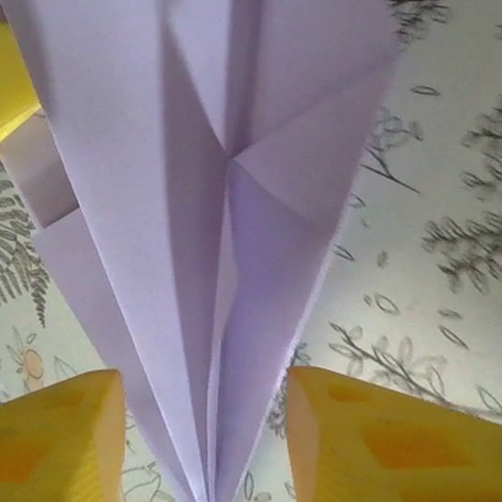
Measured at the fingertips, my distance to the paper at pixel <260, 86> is 0.066 metres.
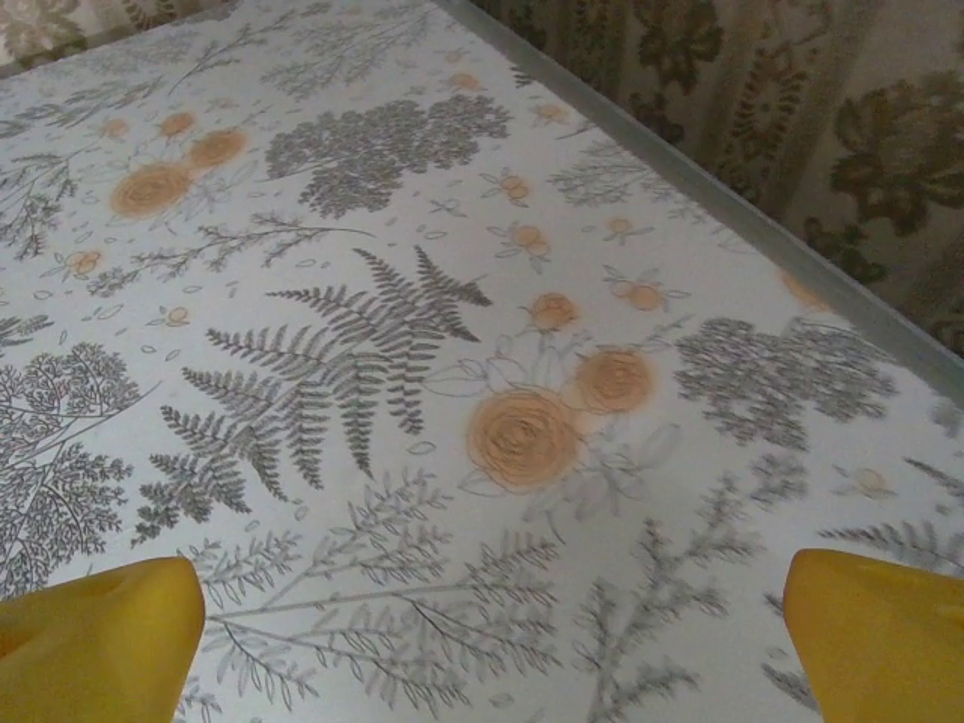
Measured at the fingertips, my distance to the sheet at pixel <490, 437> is 0.119 metres.
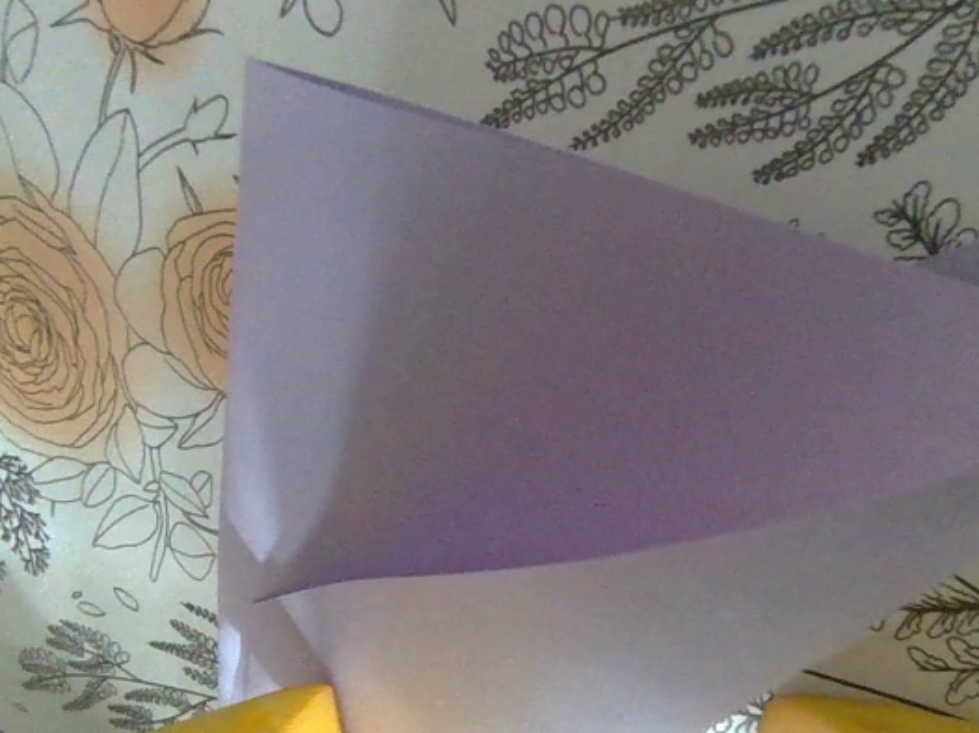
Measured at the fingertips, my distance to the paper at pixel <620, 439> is 0.039 metres.
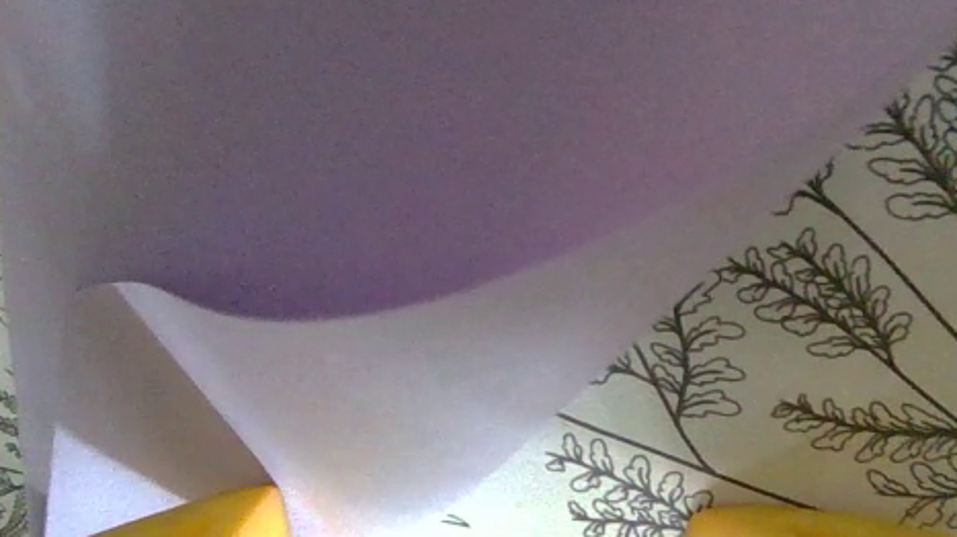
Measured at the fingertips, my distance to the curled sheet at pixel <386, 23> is 0.058 metres.
